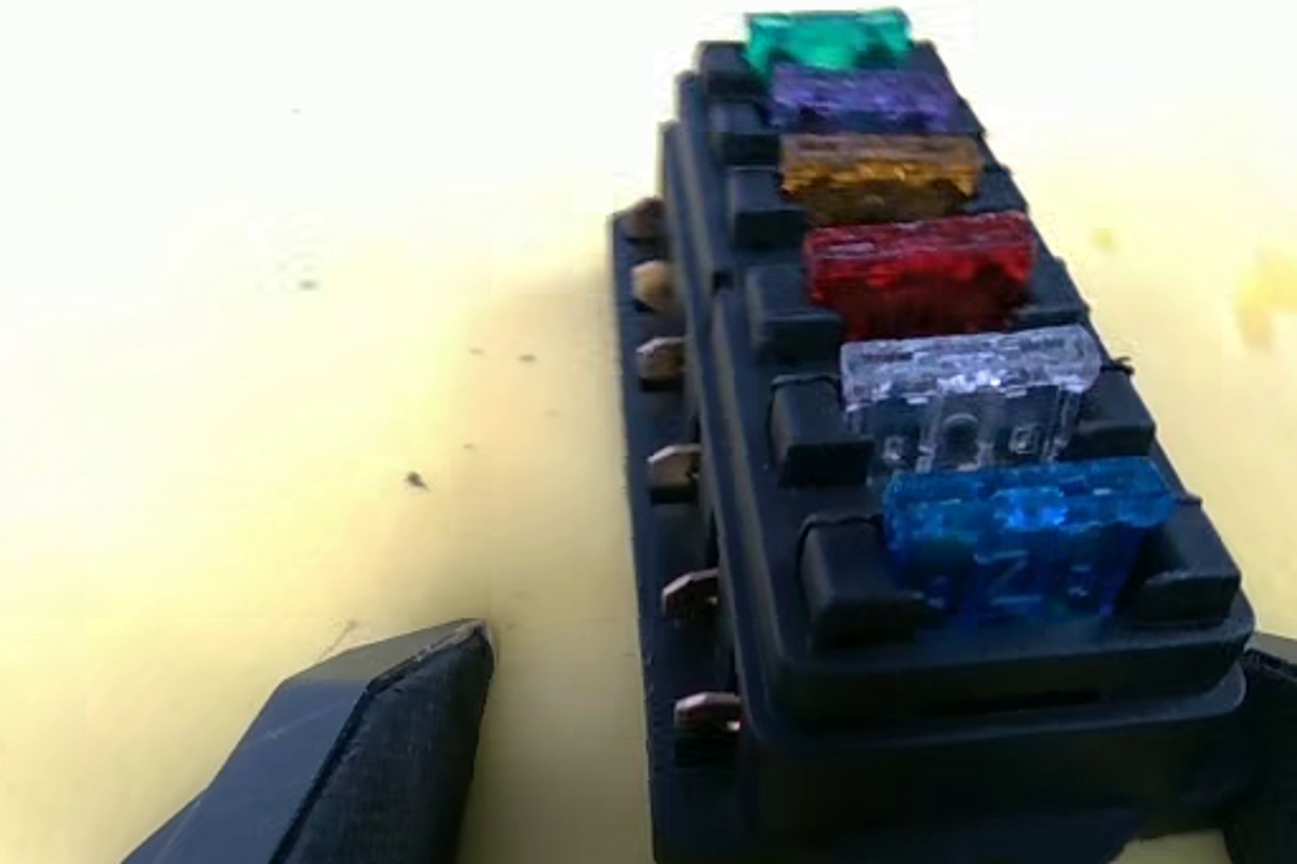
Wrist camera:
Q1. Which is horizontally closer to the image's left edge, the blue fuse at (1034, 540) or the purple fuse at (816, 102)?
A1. the purple fuse

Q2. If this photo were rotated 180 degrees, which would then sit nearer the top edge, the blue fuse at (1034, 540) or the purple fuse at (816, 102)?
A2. the blue fuse

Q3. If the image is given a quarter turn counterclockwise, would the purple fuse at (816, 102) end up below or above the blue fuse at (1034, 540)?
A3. below

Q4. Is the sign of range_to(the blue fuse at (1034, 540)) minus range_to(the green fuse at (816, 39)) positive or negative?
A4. negative

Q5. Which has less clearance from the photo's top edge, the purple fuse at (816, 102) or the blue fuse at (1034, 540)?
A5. the purple fuse

